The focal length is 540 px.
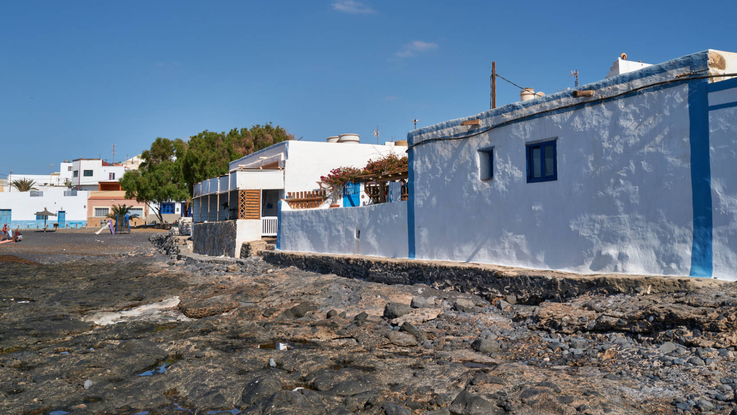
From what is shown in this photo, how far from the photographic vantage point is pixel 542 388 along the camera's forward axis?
5.79 meters

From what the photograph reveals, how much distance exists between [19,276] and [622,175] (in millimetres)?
19246

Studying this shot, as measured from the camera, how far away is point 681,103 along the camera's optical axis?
8010 mm

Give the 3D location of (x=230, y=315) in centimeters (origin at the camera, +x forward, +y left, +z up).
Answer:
(1095, 280, -220)

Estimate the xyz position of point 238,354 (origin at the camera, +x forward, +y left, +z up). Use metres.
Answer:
(7.81, 1.88, -2.13)

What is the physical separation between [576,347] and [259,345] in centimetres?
468

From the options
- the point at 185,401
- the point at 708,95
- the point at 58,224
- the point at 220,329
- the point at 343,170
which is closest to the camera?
the point at 185,401

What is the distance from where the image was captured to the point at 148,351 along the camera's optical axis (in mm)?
8098

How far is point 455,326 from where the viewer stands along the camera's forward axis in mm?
8946

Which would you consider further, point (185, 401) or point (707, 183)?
point (707, 183)

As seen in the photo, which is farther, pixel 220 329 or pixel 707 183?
pixel 220 329

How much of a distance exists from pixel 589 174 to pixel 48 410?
860 centimetres

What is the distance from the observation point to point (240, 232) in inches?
885

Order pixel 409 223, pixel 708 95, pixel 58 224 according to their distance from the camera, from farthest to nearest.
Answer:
1. pixel 58 224
2. pixel 409 223
3. pixel 708 95

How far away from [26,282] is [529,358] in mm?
16486

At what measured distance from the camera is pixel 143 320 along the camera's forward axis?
10.7 metres

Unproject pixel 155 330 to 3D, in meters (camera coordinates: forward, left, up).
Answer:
(9.77, 3.86, -2.23)

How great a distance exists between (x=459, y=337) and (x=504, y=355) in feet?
3.41

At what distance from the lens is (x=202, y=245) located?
27016mm

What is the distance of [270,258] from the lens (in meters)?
19.8

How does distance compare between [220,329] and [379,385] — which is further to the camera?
[220,329]

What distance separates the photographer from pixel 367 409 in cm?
558

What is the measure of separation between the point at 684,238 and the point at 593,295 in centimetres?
155
